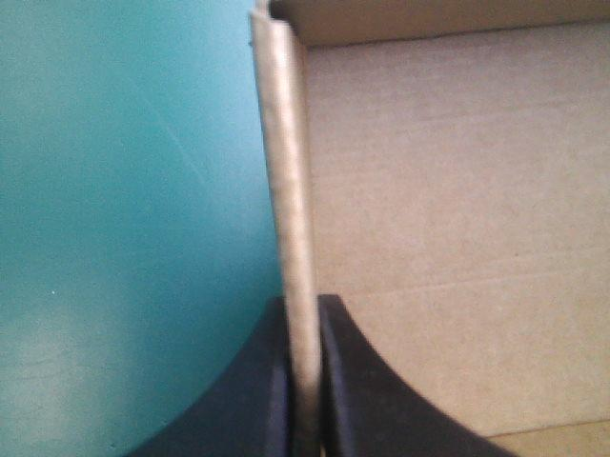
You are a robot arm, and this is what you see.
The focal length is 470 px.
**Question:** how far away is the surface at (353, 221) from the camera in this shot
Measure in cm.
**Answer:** around 18.4 cm

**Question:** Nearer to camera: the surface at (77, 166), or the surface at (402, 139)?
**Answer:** the surface at (402, 139)

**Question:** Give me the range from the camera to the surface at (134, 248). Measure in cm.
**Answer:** around 28.1 cm

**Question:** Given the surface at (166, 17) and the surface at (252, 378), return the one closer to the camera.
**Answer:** the surface at (252, 378)

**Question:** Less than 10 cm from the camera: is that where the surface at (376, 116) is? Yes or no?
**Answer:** no

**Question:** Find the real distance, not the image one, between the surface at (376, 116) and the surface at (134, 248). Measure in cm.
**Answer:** around 17.4 cm

